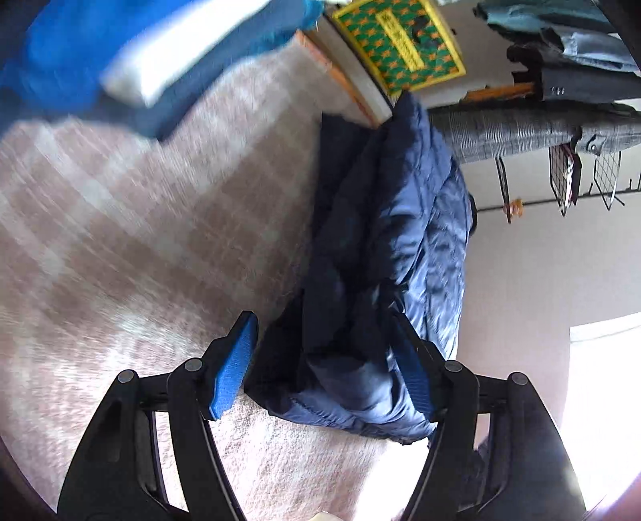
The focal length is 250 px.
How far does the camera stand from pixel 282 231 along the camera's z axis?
16.4 centimetres

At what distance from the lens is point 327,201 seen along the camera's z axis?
7.61 inches

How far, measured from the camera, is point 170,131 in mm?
103

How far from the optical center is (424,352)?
8.2 cm

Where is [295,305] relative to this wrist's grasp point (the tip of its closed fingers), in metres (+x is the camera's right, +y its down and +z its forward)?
(-0.017, 0.000, 0.032)

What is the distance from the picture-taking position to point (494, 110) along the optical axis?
1.669 ft

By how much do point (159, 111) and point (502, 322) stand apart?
5.027ft

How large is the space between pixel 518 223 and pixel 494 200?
287 mm

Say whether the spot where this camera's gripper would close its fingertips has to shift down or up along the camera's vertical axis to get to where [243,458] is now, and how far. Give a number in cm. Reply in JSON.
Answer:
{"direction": "down", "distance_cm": 10.0}

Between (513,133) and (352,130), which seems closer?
(352,130)

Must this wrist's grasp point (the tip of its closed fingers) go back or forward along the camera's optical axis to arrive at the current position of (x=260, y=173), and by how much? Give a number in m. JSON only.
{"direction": "forward", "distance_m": 0.025}

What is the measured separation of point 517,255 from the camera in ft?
3.78

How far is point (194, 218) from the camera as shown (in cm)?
11.9

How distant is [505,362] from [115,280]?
1.51 m

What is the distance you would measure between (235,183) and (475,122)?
72.8 centimetres

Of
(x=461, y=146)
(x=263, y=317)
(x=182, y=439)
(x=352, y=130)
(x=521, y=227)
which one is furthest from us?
(x=521, y=227)

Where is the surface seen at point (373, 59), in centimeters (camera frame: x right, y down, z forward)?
(15.4, -57.7, 55.4)

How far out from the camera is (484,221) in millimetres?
1306

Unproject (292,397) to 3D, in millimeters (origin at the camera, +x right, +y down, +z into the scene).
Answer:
(-16, 77, 116)

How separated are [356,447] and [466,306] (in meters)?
1.29

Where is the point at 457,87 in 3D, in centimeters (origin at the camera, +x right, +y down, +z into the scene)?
(57.1, -69.9, 74.5)

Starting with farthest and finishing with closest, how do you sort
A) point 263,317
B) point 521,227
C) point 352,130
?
point 521,227 > point 352,130 > point 263,317

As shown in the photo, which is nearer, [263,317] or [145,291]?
[145,291]

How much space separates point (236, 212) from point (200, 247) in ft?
0.10

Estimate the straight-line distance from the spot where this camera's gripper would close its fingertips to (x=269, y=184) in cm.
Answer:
9.4

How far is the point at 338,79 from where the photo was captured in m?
0.25

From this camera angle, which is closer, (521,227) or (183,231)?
(183,231)
